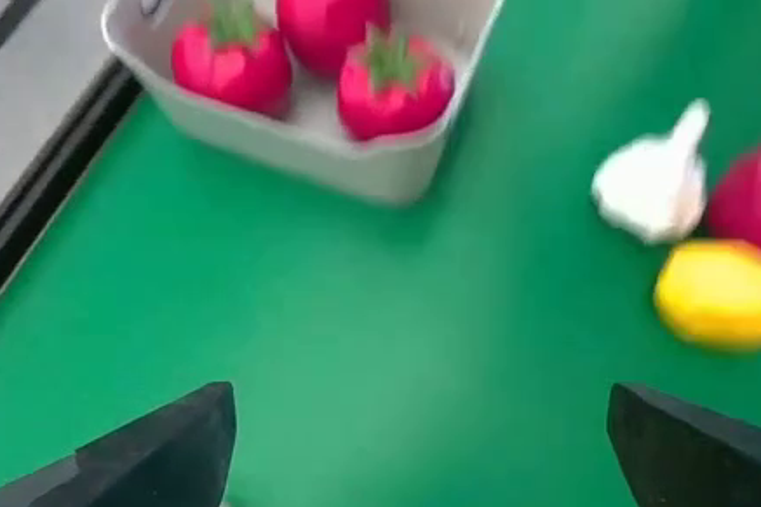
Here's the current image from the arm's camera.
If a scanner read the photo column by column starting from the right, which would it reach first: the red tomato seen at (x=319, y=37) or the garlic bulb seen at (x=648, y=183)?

the garlic bulb

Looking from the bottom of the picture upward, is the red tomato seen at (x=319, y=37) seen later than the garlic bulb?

yes

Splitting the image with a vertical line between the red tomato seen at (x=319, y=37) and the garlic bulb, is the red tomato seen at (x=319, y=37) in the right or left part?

left

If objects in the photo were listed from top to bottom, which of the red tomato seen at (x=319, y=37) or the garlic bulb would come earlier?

the red tomato

